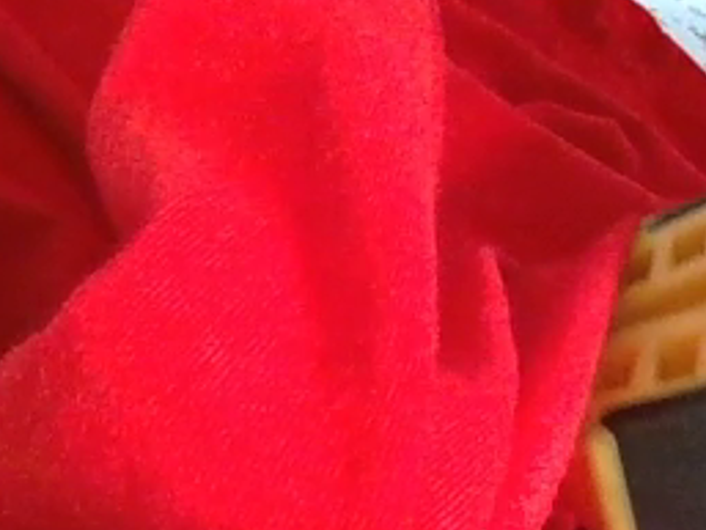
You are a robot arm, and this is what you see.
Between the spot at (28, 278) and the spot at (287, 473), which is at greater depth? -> spot at (28, 278)
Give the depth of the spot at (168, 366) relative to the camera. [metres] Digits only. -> 0.085
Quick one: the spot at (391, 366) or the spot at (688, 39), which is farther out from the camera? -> spot at (688, 39)
